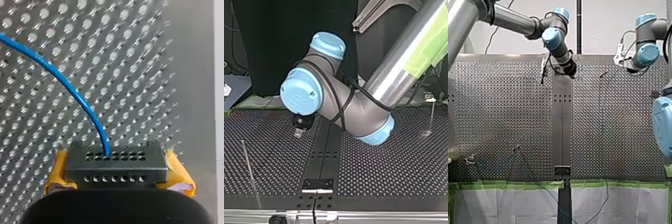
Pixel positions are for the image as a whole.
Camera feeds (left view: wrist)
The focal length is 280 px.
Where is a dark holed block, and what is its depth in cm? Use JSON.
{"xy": [117, 162], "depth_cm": 11.2}
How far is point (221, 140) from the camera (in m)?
1.18
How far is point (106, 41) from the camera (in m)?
0.31
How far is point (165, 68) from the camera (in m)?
0.33
